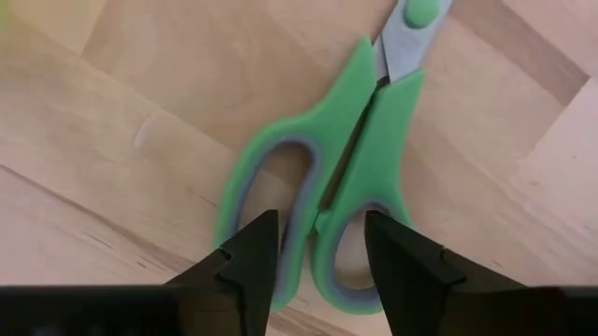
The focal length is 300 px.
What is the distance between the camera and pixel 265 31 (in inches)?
3.87

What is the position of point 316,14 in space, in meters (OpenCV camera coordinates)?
(0.006, -0.050, 0.098)

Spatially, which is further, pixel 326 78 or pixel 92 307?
pixel 326 78

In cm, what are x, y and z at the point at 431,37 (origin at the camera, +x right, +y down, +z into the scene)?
(4.4, -4.4, 9.9)

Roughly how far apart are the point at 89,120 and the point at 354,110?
0.09 meters

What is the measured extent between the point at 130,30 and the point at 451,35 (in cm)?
10.6

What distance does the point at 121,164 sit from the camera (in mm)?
106

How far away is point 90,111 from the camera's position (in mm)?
102

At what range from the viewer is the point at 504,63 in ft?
0.33

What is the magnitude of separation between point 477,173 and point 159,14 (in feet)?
0.40

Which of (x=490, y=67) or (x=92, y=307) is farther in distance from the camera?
(x=490, y=67)

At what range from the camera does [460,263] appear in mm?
67

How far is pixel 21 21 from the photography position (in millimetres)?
97

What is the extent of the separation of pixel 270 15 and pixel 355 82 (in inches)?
1.38

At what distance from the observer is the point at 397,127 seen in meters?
0.10

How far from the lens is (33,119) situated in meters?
0.10

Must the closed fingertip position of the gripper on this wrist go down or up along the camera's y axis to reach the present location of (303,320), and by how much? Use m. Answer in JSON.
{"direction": "down", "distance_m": 0.044}

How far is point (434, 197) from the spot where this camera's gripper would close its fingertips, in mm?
40

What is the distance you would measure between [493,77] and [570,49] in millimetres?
26

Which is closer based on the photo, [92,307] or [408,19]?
[92,307]

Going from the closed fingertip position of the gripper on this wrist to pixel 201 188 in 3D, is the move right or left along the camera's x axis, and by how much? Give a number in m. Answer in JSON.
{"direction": "left", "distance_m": 0.045}

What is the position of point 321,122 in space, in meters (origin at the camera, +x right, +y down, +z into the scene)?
(0.008, -0.016, 0.101)

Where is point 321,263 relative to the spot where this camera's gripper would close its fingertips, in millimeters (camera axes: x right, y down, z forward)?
(-2, 16, 2)

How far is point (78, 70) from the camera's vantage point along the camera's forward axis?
3.91 inches

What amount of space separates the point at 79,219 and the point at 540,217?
169 millimetres
